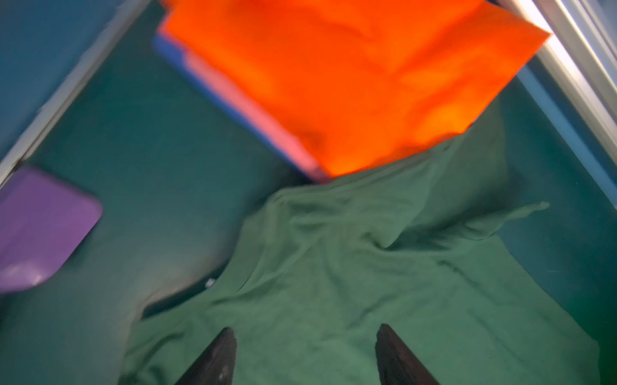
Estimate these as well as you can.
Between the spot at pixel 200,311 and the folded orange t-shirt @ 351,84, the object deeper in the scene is the spot at pixel 200,311.
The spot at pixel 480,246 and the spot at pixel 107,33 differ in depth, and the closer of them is the spot at pixel 107,33.
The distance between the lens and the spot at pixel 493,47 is 16.3 centimetres.
